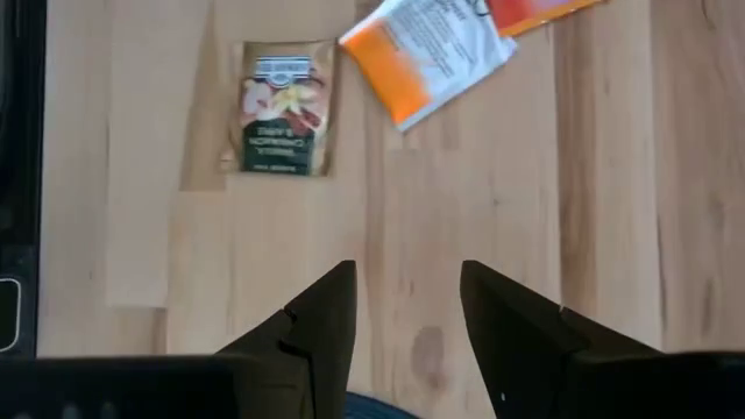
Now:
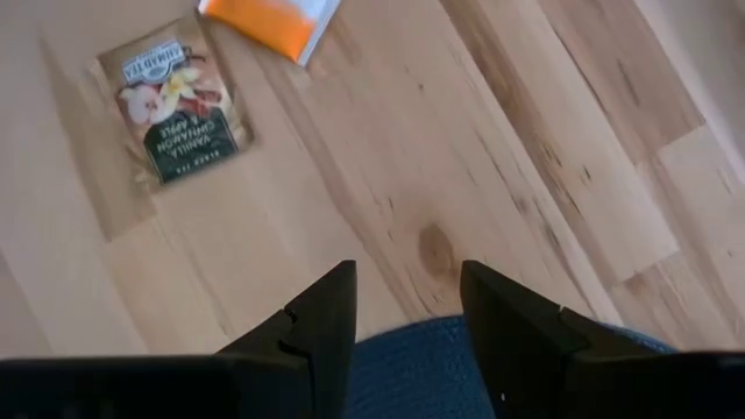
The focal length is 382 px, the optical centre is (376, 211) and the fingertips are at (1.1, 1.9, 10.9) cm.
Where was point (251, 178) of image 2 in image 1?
[309, 203]
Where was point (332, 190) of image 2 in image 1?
[369, 252]
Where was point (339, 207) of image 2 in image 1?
[367, 270]
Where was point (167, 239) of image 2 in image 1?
[222, 217]
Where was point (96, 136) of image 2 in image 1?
[212, 105]
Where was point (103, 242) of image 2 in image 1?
[177, 191]
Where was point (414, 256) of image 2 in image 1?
[407, 346]
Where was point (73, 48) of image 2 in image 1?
[231, 25]
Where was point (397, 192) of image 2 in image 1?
[422, 280]
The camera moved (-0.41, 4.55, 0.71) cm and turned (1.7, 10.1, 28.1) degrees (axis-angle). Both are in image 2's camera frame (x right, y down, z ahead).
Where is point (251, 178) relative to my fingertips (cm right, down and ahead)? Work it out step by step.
In image 1: (309, 203)
Lens distortion: small
With the camera's turn undone = (309, 203) rotated by (-1.7, -10.1, -28.1) degrees = (246, 265)
Disparity in y = 265 - 178 = 87 px
Pixels from centre = 265 - 211 = 54 px
Depth = (focal length * move down - pixels from centre * move ahead) / disparity = (382 * 4.55 - 54 * 0.71) / 87 = (1738.1 - 38.34) / 87 = 1699.76 / 87 = 19.5 cm
Right of the camera = (x - centre x) * depth / focal length = (251 - 376) * 19.5 / 382 = -6.4 cm
Down from the camera = (y - centre y) * depth / focal length = (178 - 211) * 19.5 / 382 = -1.7 cm
Offset = (right, down, depth) - fingertips = (-6.4, -1.7, 19.5) - (1.1, 1.9, 10.9) = (-7.5, -3.6, 8.6) cm
Would closing now pinch that exact spot? no
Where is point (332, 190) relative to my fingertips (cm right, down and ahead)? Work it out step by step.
In image 1: (369, 252)
Lens distortion: small
With the camera's turn undone = (369, 252) rotated by (-1.7, -10.1, -28.1) degrees = (327, 279)
Disparity in y = 279 - 190 = 89 px
Pixels from centre = 279 - 211 = 68 px
Depth = (focal length * move down - pixels from centre * move ahead) / disparity = (382 * 4.55 - 68 * 0.71) / 89 = (1738.1 - 48.28) / 89 = 1689.82 / 89 = 19.0 cm
Right of the camera = (x - centre x) * depth / focal length = (332 - 376) * 19.0 / 382 = -2.2 cm
Down from the camera = (y - centre y) * depth / focal length = (190 - 211) * 19.0 / 382 = -1.0 cm
Offset = (right, down, depth) - fingertips = (-2.2, -1.0, 19.0) - (1.1, 1.9, 10.9) = (-3.3, -2.9, 8.1) cm
Would closing now pinch that exact spot? no
